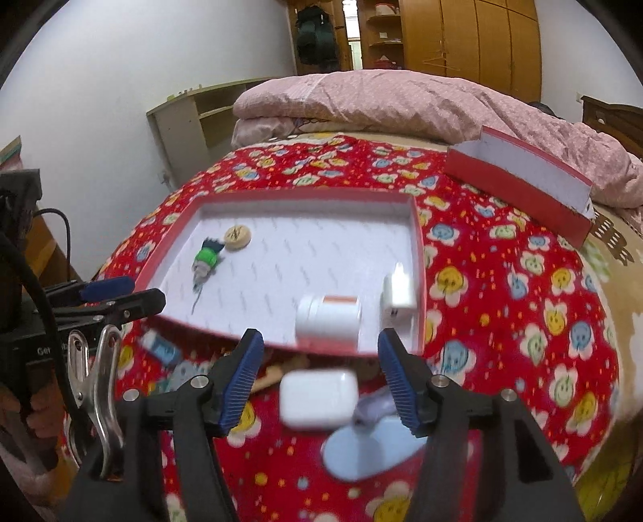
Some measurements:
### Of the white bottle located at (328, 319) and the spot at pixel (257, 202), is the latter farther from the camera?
Yes

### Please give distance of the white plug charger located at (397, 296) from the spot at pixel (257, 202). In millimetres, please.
Around 206 mm

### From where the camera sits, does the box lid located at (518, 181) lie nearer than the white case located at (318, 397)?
No

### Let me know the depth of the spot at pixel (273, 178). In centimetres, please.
Around 37.5 cm

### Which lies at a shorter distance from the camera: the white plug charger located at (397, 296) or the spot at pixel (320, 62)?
The white plug charger located at (397, 296)

